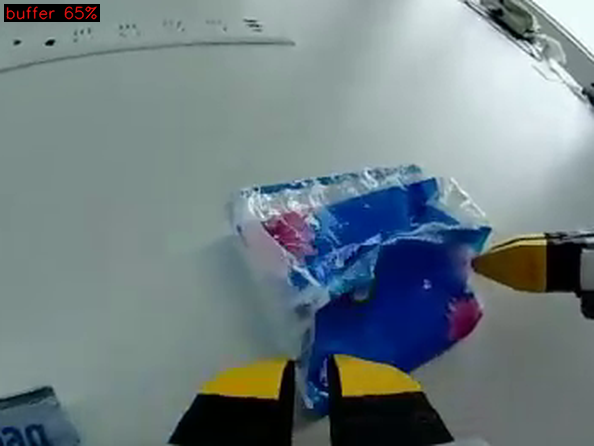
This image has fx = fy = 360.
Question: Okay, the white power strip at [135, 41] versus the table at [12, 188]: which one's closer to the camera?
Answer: table

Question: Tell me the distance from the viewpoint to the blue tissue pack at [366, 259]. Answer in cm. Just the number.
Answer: 16.1

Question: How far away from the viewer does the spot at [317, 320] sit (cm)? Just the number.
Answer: 14.3

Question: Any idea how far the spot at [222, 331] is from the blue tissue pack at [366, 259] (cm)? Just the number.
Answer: 7.2

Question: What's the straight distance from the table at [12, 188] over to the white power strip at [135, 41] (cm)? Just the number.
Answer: 16.2

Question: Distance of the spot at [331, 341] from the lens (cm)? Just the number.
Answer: 14.3

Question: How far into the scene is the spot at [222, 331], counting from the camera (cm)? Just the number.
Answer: 15.3

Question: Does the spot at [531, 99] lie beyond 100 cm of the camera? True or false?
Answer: False.

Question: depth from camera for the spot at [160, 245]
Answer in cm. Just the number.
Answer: 16.4

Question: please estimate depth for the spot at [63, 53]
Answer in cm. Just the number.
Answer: 21.1

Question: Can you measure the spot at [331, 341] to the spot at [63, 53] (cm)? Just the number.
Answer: 27.1

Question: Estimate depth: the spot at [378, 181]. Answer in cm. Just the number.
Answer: 19.6

